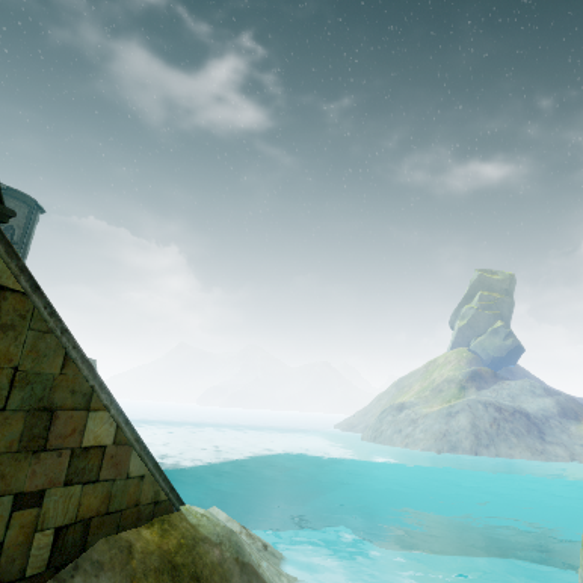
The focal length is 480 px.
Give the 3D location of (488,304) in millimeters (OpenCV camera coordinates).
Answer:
(30818, 1714, 72246)

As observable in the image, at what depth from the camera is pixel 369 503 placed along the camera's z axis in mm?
36069

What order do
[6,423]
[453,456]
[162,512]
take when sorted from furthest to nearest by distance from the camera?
1. [453,456]
2. [162,512]
3. [6,423]

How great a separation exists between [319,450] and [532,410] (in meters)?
29.2

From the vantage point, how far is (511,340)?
66.5m

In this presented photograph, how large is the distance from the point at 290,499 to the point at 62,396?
139 feet

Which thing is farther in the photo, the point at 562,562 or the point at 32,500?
the point at 562,562

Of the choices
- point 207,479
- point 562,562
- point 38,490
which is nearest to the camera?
point 38,490

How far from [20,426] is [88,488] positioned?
1.27m

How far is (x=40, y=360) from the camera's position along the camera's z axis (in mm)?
5399

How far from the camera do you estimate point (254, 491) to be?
47.5 m

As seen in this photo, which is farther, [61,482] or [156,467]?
[156,467]

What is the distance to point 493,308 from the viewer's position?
236 feet

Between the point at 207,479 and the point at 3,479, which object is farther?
the point at 207,479

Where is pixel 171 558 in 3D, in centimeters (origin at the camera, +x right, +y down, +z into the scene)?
(-140, 322, 664)

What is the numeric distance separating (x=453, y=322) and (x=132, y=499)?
246 feet

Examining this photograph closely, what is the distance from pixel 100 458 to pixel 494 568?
9.79 meters

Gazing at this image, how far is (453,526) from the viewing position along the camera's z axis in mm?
32469

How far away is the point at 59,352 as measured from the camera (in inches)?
221

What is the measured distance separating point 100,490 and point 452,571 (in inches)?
338

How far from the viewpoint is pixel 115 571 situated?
6103mm

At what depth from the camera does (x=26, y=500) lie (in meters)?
5.36

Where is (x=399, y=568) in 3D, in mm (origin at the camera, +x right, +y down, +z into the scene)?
(2506, 6044, 11327)
